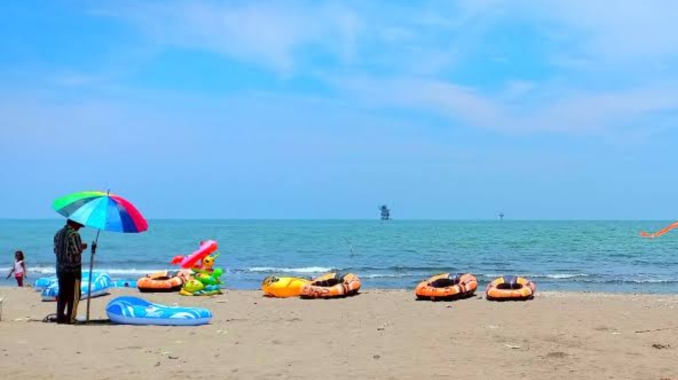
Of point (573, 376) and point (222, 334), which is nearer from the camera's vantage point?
point (573, 376)

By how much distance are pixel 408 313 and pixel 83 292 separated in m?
7.25

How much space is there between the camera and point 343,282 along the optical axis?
680 inches

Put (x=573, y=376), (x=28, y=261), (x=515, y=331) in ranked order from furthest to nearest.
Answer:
(x=28, y=261) → (x=515, y=331) → (x=573, y=376)

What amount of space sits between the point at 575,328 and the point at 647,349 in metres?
2.00

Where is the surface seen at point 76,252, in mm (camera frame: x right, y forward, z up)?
(-3958, 10547, -947)

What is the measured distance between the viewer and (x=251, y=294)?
60.0 ft

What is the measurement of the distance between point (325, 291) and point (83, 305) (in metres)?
5.39

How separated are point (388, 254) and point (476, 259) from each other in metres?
7.10

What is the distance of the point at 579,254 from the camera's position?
43.5 metres

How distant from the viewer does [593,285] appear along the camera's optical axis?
24406 mm

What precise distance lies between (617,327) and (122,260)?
32.8 m

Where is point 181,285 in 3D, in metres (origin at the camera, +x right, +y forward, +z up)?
(-3.97, 17.59, -2.40)

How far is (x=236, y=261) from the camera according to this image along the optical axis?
127 feet

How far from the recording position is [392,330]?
1111 cm

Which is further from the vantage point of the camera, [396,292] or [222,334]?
[396,292]

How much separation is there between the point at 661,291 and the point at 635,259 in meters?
18.0

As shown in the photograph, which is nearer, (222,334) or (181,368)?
(181,368)

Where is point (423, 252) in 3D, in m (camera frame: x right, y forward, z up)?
(5.67, 46.91, -4.21)

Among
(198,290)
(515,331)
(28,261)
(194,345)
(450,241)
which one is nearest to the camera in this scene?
(194,345)

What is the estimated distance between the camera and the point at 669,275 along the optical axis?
2898 cm

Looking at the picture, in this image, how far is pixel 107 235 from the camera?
7994 cm

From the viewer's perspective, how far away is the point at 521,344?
376 inches
